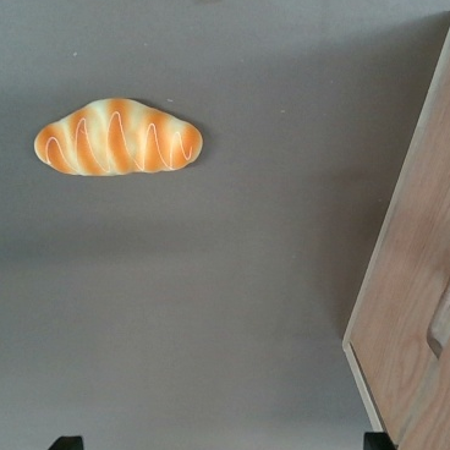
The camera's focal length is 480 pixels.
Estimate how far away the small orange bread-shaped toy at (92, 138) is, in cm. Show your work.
Real size ~ 13.4 cm
Endpoints: (34, 143), (197, 130)
Size in pixels = sqrt((197 - 34)**2 + (143 - 130)**2) = 164 px
Distance from the camera = focal length * real size / size in pixels = 480 * 13.4 / 164 = 39.2 cm
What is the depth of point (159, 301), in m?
0.49
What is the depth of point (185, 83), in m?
0.40
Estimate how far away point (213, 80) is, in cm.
39.9
